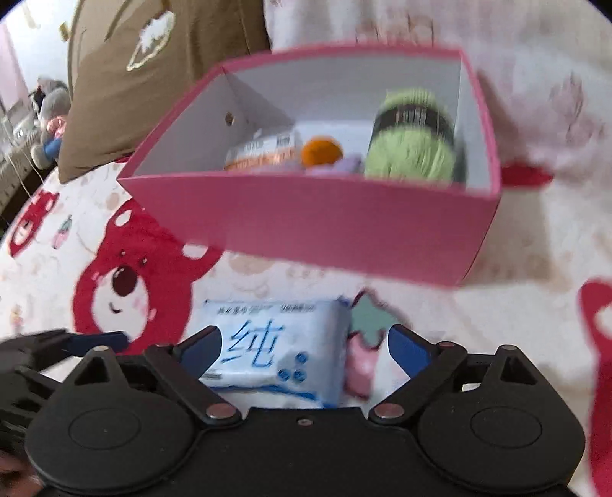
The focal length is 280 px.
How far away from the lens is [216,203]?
0.615 feet

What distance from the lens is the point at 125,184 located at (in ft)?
0.67

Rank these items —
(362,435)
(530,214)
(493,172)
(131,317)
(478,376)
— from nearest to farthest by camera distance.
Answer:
(362,435), (478,376), (493,172), (530,214), (131,317)

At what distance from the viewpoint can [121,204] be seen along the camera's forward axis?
373 mm

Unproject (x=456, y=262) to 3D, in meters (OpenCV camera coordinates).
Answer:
(0.094, -0.002, 0.159)

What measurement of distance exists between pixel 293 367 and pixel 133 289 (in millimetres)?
212

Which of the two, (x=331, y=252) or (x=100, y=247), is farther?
(x=100, y=247)

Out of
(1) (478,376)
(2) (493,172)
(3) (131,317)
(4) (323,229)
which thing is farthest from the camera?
(3) (131,317)

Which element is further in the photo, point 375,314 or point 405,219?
point 375,314

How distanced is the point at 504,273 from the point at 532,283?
0.088ft

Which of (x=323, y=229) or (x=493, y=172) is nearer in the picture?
(x=493, y=172)

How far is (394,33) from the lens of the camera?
0.730 feet

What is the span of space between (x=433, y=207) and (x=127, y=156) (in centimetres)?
55.0

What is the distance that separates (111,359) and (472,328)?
0.21 meters

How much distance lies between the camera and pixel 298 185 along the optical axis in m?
0.14

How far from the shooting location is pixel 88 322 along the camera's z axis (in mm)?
263

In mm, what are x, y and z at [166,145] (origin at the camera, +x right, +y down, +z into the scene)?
(-141, -122, 249)

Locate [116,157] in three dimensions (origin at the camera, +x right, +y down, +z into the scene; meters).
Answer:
(-0.381, -0.216, 0.453)

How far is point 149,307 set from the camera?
0.844 ft

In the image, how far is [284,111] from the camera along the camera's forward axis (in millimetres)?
332

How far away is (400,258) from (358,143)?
0.18 meters

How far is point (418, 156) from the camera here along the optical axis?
18.1cm

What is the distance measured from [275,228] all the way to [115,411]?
0.528 feet
